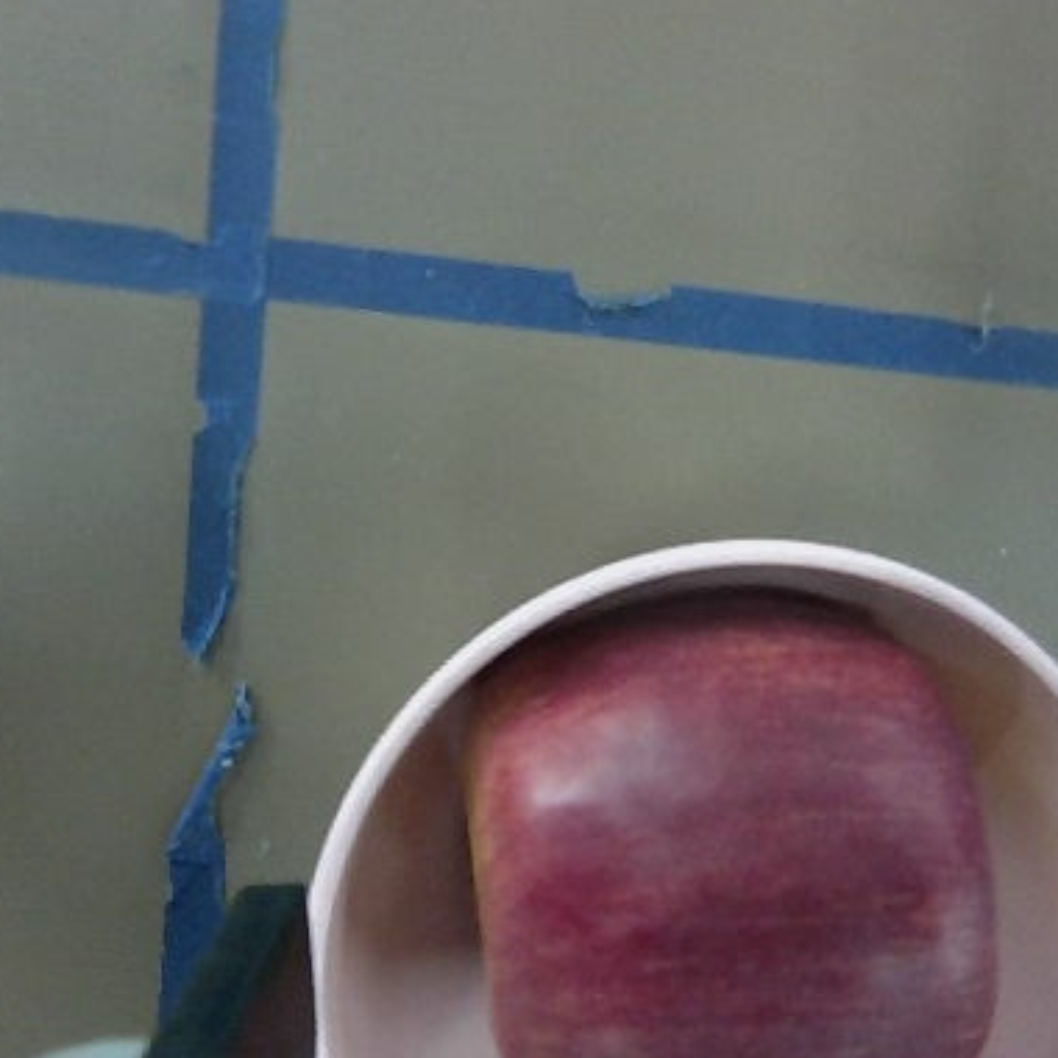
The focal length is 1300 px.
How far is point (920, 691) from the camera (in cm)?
18.5
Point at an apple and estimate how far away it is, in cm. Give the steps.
Pixel: (733, 858)
Endpoints: (476, 896), (985, 838)
Apparent size = sqrt((985 - 476)^2 + (896 - 838)^2) = 512 px
Physical size: about 7.0 cm
Depth = focal length * physical size / apparent size = 1300 * 7.0 / 512 = 17.8 cm
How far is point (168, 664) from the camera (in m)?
0.214
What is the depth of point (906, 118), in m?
0.218
